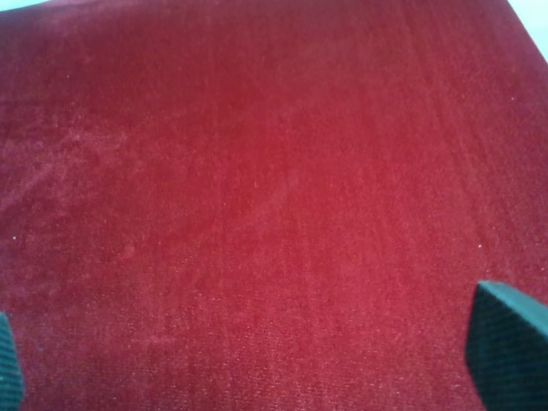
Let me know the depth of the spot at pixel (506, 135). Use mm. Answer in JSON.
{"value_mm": 447}
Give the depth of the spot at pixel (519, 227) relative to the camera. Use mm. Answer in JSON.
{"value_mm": 400}
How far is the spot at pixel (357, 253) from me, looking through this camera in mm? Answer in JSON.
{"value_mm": 398}
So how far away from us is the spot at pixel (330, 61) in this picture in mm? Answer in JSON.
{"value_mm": 510}
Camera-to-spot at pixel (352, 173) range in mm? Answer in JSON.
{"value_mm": 438}
